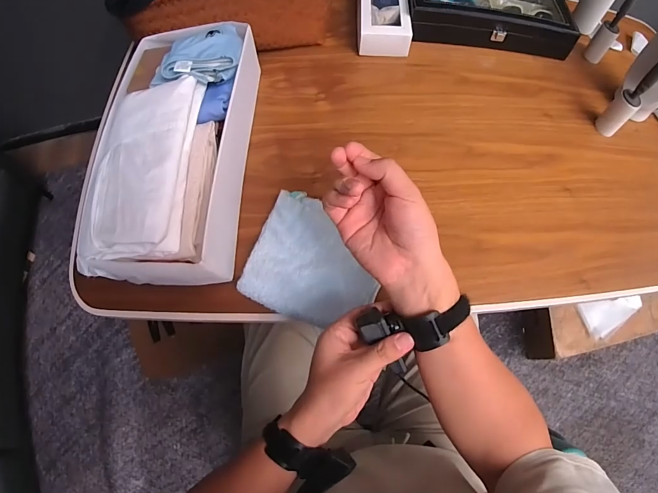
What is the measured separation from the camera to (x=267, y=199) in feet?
1.863

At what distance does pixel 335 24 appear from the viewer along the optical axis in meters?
0.678

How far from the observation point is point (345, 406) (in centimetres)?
36.0

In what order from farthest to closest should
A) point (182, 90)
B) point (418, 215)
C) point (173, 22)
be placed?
point (173, 22), point (182, 90), point (418, 215)

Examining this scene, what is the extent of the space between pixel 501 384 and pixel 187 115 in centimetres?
48.5

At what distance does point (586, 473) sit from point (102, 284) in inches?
27.57

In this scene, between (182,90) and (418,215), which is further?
(182,90)

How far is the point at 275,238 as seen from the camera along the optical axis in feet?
1.751

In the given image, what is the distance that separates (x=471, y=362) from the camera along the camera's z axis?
0.340m

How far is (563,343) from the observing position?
3.194ft

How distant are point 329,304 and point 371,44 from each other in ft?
1.459

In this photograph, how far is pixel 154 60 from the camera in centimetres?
54.6

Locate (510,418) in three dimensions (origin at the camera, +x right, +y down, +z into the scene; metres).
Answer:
(0.172, 0.174, 0.330)

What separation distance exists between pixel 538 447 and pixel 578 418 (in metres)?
1.119

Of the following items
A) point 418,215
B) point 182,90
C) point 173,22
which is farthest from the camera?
point 173,22

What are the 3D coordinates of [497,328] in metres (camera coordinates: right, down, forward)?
(0.558, 0.280, 1.207)

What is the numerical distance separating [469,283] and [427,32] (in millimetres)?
445

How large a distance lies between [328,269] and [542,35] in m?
0.604

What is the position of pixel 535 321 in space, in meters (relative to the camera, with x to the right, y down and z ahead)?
(0.643, 0.244, 1.096)

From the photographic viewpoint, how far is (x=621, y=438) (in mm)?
1076

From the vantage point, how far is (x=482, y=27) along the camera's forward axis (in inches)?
23.45

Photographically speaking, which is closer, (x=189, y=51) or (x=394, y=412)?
(x=189, y=51)
